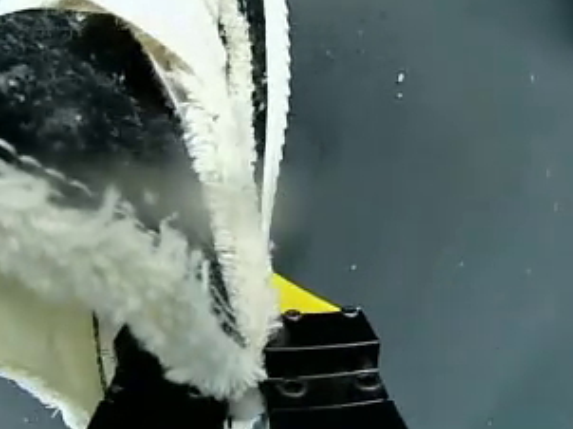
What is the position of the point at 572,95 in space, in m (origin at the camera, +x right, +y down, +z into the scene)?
(0.158, -0.054, 0.172)

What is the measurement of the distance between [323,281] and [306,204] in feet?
0.120

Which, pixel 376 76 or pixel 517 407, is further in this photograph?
pixel 517 407

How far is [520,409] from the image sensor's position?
0.217 m

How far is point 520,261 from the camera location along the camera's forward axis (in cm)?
18.8

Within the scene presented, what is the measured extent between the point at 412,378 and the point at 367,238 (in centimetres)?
8.8

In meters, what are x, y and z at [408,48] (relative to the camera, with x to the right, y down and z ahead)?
(0.054, -0.069, 0.156)

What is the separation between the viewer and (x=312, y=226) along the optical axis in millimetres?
169

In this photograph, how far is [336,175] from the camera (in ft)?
0.541

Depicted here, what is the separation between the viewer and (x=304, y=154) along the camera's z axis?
0.161m

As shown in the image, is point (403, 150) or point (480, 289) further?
point (480, 289)

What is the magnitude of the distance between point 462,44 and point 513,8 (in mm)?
41

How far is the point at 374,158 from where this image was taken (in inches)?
6.51

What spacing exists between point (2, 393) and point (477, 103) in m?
0.297

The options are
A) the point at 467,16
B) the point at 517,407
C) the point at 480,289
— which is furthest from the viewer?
the point at 517,407

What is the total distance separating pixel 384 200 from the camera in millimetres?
170

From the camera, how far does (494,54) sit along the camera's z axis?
16.1 cm
